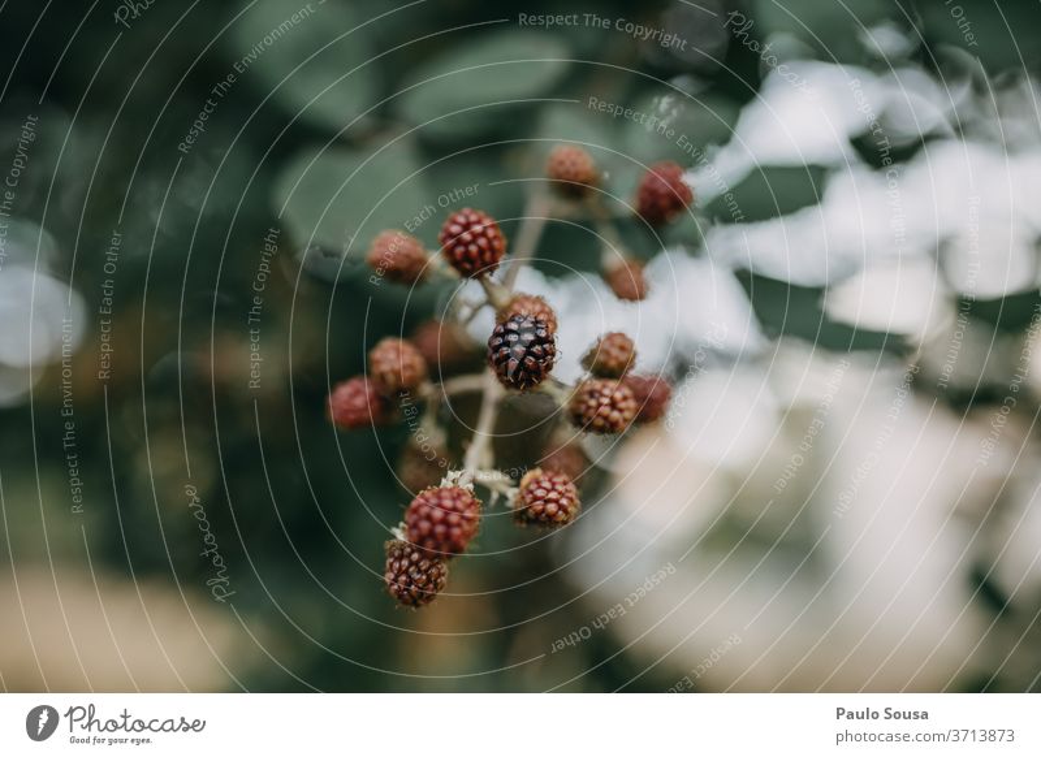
Relative to the camera, the green leaf seen at (483, 82) sits at a depth of 28.8 cm.
Of the spot at (162, 89) and the blackberry seen at (522, 351), the one in front from the camera's view is the blackberry seen at (522, 351).
The range from the camera to the red unripe blackberry seen at (443, 519) is 24.1 cm.
Between the berry cluster seen at (504, 375) and the spot at (211, 61), the object deeper in the scene is the spot at (211, 61).
The direct distance between the blackberry seen at (522, 351) and the red unripe blackberry seen at (443, 519) works out to 4.0 cm.
From the green leaf seen at (483, 82) to the berry cluster seen at (504, 375) it is 8.5 cm.
